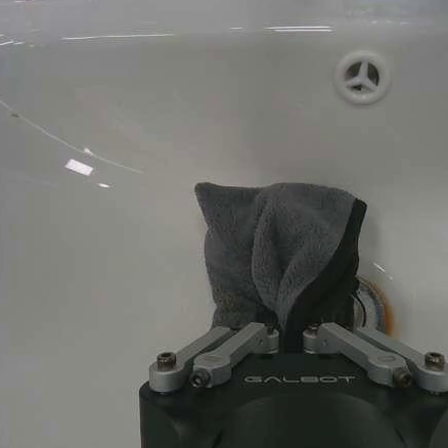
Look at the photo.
### teleop here, will the round metal drain fit between the pads at 5 centimetres open? Reply YES or NO.
YES

### The round metal drain is how far from the camera, in cm? Tell me briefly.
It's 20.3 centimetres away.

### Could you estimate how far the washbasin at (x=88, y=119) is from the camera, in cm? Tell me briefly.
About 25.4 centimetres.

